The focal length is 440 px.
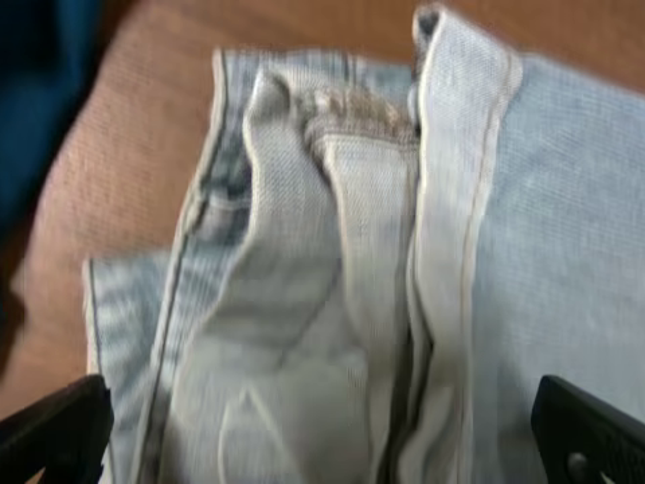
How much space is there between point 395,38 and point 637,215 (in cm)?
11.4

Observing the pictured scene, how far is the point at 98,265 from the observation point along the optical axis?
0.14m

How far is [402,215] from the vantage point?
0.401ft

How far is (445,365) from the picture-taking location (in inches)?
4.83

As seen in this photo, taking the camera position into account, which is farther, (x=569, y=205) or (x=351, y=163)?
(x=569, y=205)

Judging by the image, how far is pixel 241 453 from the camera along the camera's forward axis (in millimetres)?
118

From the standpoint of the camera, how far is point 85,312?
0.472ft

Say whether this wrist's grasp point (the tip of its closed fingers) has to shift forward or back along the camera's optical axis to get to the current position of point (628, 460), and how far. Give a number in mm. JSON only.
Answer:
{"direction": "back", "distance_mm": 29}

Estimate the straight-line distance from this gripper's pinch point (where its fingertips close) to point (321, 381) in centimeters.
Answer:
2.5

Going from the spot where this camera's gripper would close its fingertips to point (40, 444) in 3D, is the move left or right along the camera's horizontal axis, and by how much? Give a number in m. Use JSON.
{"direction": "left", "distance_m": 0.047}

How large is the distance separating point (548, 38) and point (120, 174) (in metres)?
0.20

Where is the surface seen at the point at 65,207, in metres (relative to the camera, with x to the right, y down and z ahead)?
(-0.086, -0.012, 0.146)

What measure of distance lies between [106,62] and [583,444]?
0.573 feet

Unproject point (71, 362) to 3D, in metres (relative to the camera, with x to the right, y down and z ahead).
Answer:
(-0.083, 0.040, 0.144)

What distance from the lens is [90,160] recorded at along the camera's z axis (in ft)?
0.49

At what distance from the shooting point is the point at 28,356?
0.463 ft

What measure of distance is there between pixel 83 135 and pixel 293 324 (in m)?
0.10

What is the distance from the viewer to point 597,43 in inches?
8.26

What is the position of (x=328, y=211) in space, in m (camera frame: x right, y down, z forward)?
(0.002, -0.008, 0.118)

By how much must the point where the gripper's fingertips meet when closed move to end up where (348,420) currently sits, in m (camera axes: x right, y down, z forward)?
(0.007, 0.015, 0.024)

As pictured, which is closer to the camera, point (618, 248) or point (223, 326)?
point (223, 326)

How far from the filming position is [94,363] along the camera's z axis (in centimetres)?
13.3

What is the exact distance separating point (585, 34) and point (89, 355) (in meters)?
0.25

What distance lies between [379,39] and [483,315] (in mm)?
119

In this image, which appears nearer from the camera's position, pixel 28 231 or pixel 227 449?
pixel 227 449
